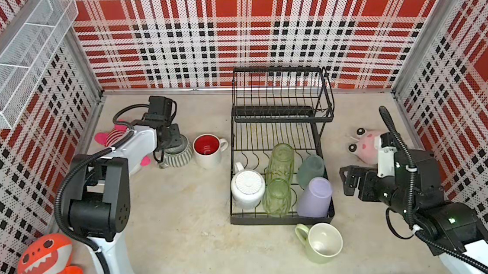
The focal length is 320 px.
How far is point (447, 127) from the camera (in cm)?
99.9
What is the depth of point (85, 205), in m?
0.522
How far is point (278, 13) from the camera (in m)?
1.032
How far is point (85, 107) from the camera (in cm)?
120.9
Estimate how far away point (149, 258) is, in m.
0.852
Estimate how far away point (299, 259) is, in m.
0.835
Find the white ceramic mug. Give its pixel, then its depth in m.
(248, 186), 0.853 m
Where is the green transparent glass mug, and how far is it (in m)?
(276, 198), 0.848 m
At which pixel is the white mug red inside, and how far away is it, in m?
(207, 148), 1.034 m
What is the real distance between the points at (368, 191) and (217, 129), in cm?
58.5
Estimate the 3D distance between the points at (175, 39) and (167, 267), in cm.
72.4
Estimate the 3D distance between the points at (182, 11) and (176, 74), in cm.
28.7
